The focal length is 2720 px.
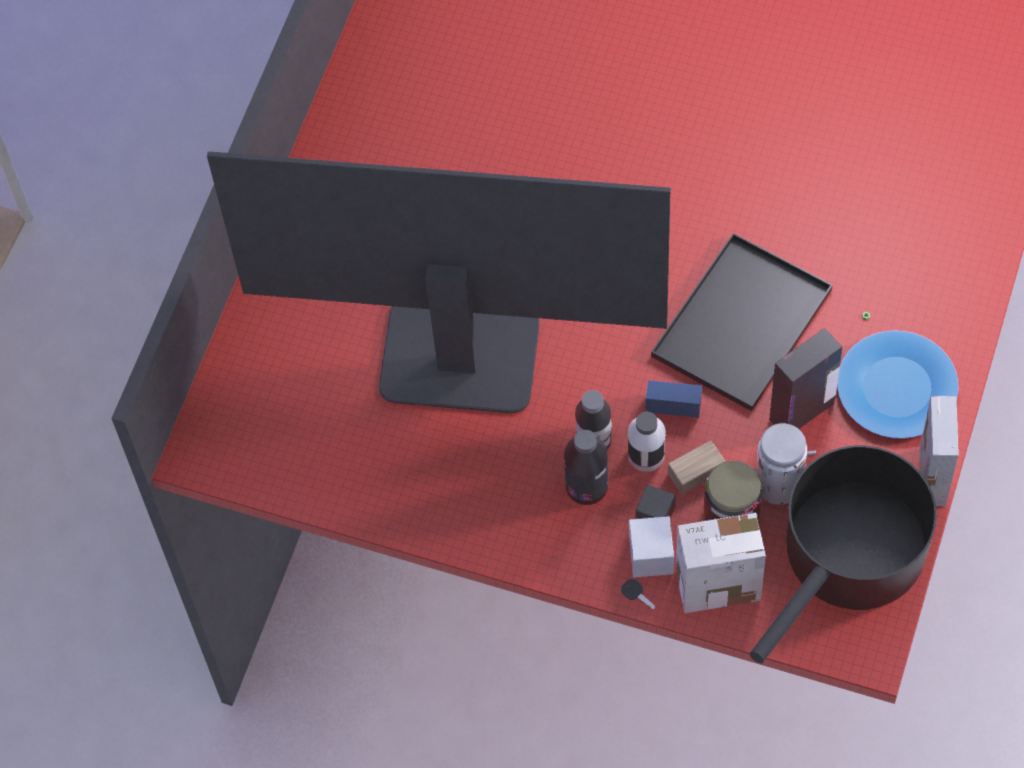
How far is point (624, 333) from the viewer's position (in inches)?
155.87

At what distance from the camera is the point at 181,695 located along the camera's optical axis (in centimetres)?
470.7

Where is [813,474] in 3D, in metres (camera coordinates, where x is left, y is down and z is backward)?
(-0.416, 0.125, -3.761)

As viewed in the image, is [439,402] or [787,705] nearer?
[439,402]

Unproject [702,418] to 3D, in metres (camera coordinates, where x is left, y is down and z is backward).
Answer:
(-0.272, 0.049, -3.892)

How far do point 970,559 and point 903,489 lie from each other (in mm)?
1019

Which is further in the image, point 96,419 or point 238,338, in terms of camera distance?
point 96,419

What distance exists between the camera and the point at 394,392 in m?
3.919

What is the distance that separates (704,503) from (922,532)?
1.014 feet

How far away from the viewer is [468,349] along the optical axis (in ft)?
12.670

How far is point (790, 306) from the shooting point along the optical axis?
156.10 inches

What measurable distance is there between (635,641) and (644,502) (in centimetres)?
97.2

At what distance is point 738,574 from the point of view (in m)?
3.665

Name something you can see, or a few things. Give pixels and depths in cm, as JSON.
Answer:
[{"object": "key", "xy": [635, 592], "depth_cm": 377.2}, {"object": "bottle", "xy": [646, 442], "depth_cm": 378.5}]

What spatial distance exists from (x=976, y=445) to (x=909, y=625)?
46.44 inches

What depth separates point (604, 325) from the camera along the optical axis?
3.966 m

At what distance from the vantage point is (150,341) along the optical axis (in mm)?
3752

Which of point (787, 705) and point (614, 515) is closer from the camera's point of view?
point (614, 515)
